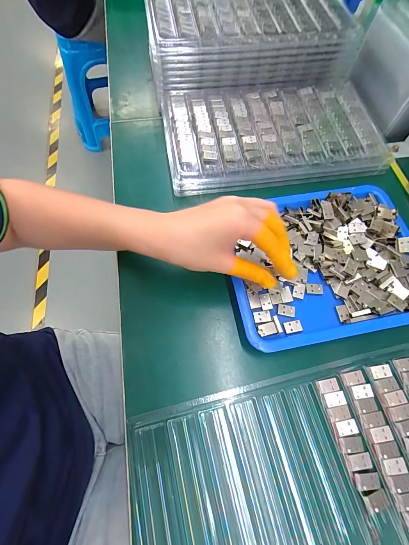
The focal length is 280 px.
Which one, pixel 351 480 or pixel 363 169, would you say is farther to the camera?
pixel 363 169

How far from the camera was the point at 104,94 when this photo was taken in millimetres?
1524

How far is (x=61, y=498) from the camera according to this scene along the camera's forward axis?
319 millimetres

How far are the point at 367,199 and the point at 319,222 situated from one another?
79mm

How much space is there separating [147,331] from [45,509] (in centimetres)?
21.7

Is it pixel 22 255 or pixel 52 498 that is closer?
pixel 52 498

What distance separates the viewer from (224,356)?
11.25 inches

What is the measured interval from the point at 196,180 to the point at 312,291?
0.191m

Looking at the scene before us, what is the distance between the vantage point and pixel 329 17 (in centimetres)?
39.5

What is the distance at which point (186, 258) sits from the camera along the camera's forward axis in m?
0.241

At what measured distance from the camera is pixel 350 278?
0.986 ft

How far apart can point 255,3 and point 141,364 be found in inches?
20.49

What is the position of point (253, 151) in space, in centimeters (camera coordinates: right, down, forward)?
(6.5, -16.0, 36.4)

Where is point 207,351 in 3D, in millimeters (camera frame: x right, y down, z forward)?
(3, 83, 289)

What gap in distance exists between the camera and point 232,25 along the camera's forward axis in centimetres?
38.5

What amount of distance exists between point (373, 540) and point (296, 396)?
0.374ft

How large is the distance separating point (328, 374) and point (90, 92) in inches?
74.05

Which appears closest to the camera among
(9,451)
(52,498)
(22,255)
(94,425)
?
(9,451)

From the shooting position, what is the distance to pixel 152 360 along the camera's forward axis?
0.938ft

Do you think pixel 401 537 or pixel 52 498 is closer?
pixel 401 537

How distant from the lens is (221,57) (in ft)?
1.236

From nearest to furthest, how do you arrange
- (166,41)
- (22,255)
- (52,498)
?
(52,498), (166,41), (22,255)

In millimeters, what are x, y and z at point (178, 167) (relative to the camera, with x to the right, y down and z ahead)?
(-32, -130, 341)
